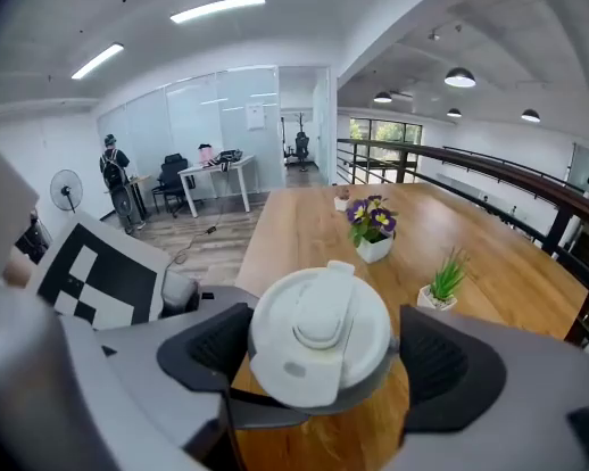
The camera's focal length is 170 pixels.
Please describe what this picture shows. The picture shows a gripper with black pads holding a round white lid-like object near a wooden tabletop with small potted plants, in a bright office with glass partitions, a desk, chairs, a standing fan and a dark railing.
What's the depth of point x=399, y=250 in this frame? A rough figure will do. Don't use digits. fifteen inches
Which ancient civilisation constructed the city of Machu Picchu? Machu Picchu was constructed by the Inca civilisation in the fifteenth century.
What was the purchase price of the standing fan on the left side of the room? The price of the fan cannot be determined from the photograph.
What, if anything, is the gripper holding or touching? The gripper is holding a round white object that resembles a container lid between its two black pads.
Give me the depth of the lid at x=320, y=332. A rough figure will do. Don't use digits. three inches
